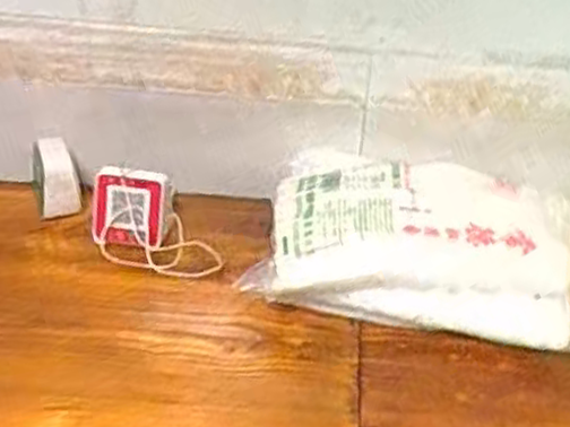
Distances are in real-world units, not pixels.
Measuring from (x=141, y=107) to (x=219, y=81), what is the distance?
0.10 m

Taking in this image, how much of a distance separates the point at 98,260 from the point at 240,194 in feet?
0.78

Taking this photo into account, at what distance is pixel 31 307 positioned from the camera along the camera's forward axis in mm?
930

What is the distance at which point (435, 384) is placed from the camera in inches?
34.67

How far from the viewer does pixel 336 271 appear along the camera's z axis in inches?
35.58

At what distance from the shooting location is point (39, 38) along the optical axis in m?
0.93

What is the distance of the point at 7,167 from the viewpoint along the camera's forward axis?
105.7cm

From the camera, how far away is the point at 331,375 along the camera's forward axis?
2.913ft

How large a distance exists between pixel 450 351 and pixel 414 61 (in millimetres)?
343

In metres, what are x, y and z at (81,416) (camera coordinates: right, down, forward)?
(-0.199, 0.199, 0.829)

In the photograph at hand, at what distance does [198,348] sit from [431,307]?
10.15 inches

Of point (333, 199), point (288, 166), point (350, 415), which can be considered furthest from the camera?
point (288, 166)

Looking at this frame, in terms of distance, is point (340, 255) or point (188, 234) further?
point (188, 234)

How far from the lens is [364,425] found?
0.84 meters

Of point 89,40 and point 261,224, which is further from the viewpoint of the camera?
point 261,224

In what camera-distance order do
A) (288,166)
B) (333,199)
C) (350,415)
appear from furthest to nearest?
(288,166) > (333,199) > (350,415)

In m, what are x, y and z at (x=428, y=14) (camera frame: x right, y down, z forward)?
(0.166, -0.231, 0.961)

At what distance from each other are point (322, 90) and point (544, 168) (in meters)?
0.30

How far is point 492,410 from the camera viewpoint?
86.2cm

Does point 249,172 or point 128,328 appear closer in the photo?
point 128,328

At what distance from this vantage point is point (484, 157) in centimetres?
105.3

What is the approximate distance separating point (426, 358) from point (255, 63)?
1.297 ft

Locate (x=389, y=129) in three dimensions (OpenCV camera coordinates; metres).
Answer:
(0.130, -0.105, 1.038)
